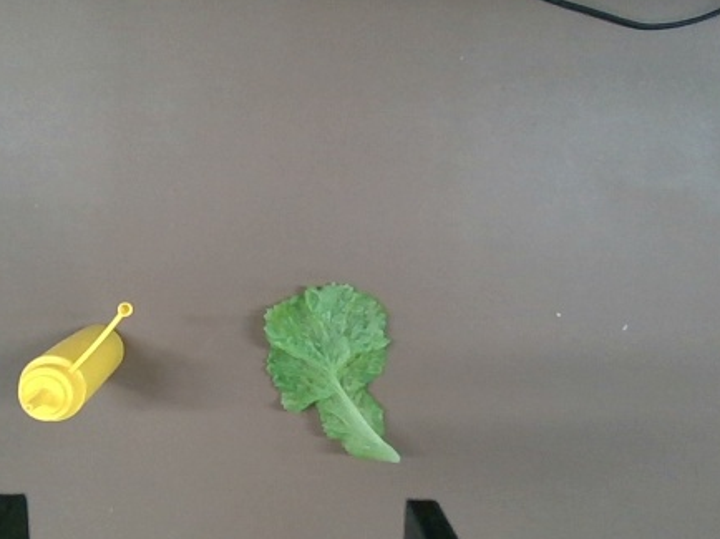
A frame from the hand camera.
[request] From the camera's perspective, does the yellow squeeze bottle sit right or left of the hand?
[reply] left
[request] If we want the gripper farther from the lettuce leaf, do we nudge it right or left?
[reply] left
